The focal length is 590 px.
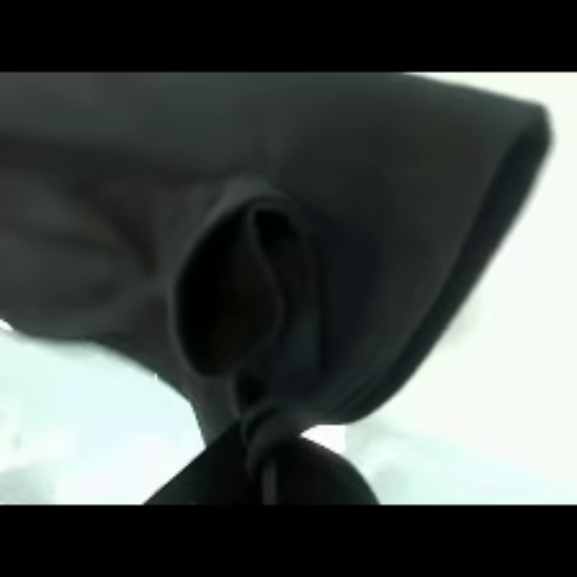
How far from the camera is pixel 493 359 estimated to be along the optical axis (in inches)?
9.23

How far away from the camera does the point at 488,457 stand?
0.826 ft

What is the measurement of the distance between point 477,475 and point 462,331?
0.068 m

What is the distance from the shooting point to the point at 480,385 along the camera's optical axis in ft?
0.791

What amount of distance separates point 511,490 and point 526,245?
107 mm

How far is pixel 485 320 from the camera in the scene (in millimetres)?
230

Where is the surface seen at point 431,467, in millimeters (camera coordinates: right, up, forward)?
(83, -67, 270)

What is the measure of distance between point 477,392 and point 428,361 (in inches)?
0.90

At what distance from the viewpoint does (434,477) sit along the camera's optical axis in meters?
0.270

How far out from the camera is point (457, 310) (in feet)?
0.770

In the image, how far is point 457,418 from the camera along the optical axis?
0.829 feet

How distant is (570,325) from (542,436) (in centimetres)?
4.9

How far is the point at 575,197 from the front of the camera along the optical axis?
0.196 m

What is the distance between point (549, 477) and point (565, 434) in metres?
0.022

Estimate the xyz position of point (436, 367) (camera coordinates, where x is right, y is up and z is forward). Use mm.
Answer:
(79, -20, 249)

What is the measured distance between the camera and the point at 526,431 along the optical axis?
0.237 meters

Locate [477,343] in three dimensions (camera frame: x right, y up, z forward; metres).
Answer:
(0.091, -0.009, 0.236)

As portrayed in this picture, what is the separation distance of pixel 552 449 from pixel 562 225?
0.090m
